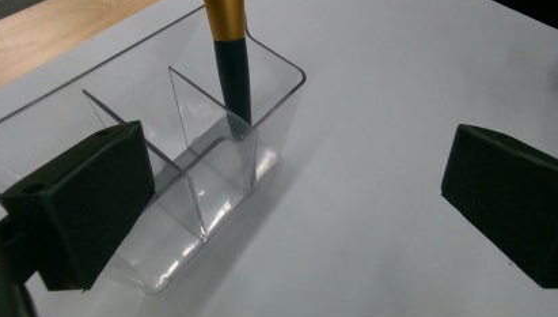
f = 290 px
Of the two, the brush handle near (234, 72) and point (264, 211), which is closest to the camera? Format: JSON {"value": "brush handle near (234, 72)"}
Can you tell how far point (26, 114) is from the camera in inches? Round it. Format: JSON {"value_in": 4}
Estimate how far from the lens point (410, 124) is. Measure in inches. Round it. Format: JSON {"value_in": 10}
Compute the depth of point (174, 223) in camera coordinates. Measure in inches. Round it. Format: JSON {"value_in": 5}
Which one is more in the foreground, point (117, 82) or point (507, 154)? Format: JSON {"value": "point (507, 154)"}
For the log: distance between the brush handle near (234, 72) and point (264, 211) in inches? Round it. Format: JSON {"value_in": 4}
